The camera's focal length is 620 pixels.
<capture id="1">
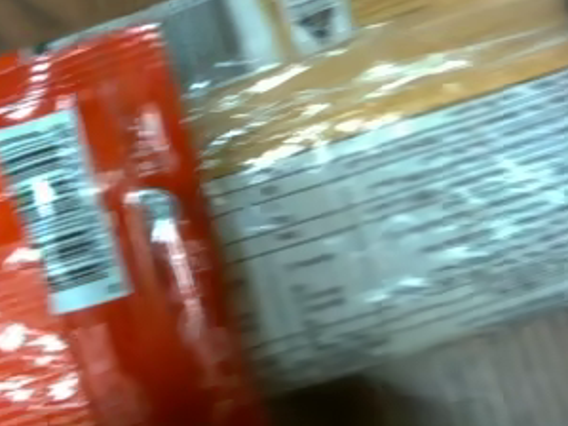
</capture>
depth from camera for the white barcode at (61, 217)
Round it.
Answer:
About 10 centimeters
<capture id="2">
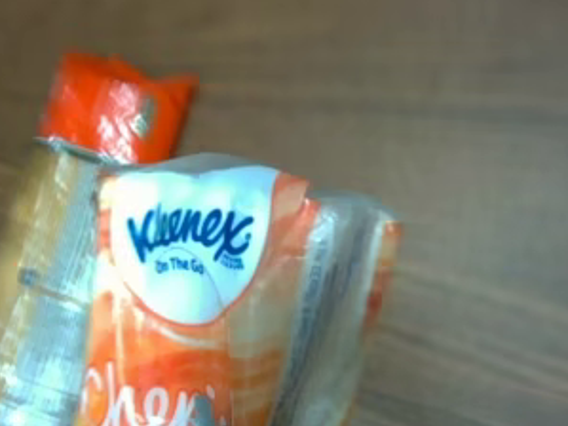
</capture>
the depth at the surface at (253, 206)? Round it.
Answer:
About 9 centimeters
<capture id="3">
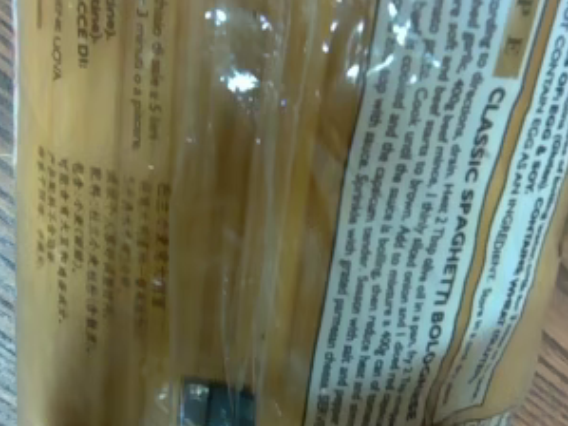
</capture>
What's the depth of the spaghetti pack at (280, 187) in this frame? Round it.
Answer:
About 8 centimeters
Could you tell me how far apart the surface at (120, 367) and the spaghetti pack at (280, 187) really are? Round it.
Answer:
About 4 centimeters
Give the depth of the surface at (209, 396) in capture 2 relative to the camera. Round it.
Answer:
About 9 centimeters
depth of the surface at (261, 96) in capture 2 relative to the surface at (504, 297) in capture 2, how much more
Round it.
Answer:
About 5 centimeters
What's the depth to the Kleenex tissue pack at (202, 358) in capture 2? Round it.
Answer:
About 10 centimeters
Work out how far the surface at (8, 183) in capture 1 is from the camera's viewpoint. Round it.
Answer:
About 11 centimeters
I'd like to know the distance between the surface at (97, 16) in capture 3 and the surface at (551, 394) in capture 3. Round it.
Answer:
About 11 centimeters
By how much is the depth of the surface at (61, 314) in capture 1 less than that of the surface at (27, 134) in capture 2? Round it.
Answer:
30 centimeters
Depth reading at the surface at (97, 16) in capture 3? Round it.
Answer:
About 8 centimeters
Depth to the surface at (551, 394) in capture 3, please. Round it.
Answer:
About 12 centimeters
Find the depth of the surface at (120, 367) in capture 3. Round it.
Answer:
About 9 centimeters
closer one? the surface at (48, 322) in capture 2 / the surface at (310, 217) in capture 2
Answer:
The surface at (310, 217) in capture 2
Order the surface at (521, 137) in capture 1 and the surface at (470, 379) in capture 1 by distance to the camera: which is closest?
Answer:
The surface at (521, 137) in capture 1
